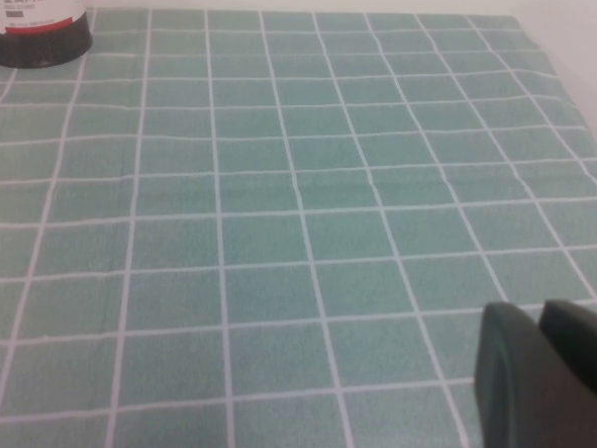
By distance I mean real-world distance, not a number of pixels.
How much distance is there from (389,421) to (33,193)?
238 mm

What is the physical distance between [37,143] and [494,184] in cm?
29.6

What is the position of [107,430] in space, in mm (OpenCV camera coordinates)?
(-79, 85, 251)

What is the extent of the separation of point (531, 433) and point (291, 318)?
0.786 feet

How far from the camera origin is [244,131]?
42.1cm

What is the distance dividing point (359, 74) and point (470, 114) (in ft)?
0.312

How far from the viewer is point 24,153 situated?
0.384 m

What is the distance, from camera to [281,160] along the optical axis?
39.9cm

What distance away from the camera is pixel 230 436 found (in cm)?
25.4

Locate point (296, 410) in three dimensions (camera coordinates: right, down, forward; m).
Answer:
(-0.001, 0.081, 0.265)

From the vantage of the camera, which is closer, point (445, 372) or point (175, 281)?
point (445, 372)

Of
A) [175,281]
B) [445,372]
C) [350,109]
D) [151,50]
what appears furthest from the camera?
[151,50]

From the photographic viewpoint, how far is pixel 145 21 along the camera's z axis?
536 mm

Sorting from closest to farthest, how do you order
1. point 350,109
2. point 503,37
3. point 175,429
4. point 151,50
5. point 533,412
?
point 533,412, point 175,429, point 350,109, point 151,50, point 503,37

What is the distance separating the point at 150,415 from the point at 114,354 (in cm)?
3.7

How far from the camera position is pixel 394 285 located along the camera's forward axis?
32.5cm

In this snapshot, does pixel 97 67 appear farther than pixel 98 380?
Yes

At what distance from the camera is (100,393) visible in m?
0.263

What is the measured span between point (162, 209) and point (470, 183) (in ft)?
0.646

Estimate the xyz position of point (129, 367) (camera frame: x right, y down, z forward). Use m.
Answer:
(-0.076, 0.065, 0.274)

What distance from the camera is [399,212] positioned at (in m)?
0.369

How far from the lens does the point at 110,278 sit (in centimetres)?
31.2

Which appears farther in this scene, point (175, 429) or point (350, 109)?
point (350, 109)
